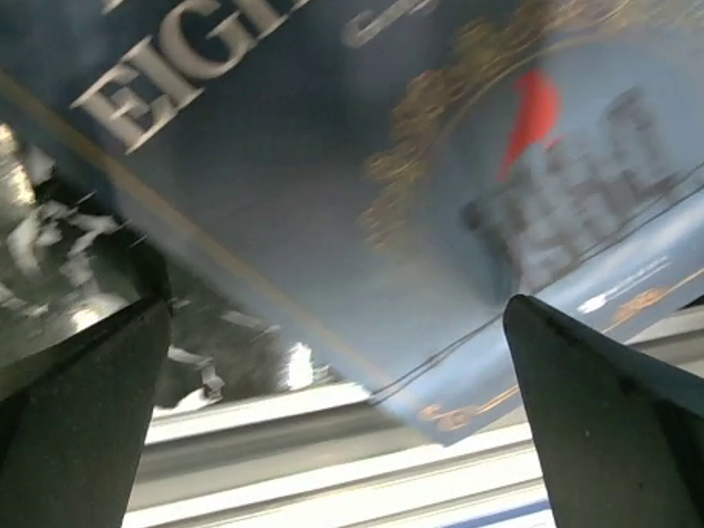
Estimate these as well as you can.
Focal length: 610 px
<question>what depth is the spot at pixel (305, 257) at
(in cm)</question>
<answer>13.2 cm</answer>
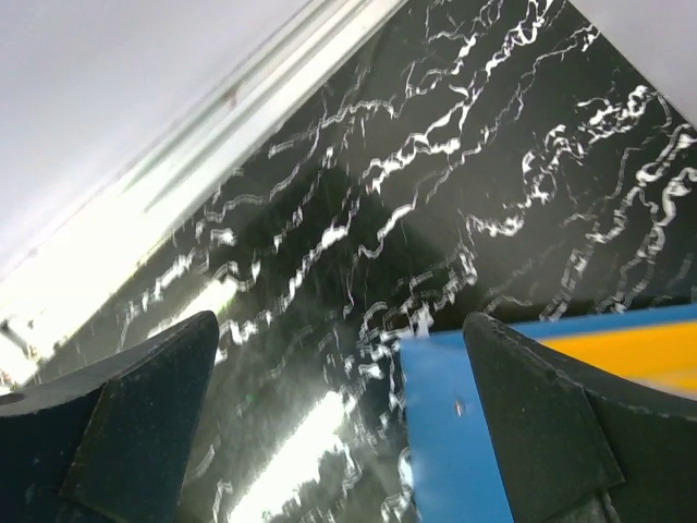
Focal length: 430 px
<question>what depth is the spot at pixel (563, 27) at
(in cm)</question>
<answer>49.4 cm</answer>
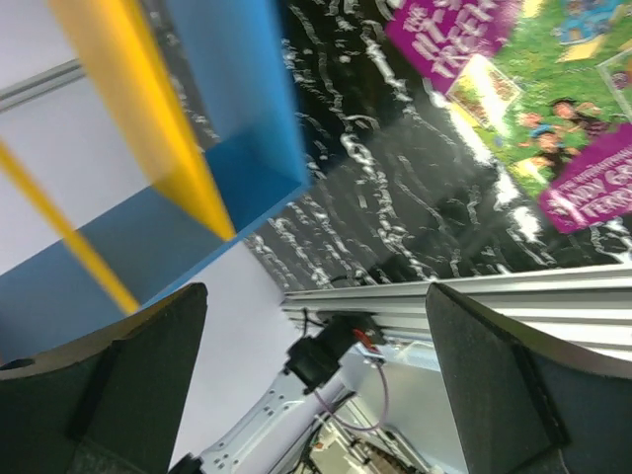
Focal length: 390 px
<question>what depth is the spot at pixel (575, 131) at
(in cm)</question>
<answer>23.0 cm</answer>
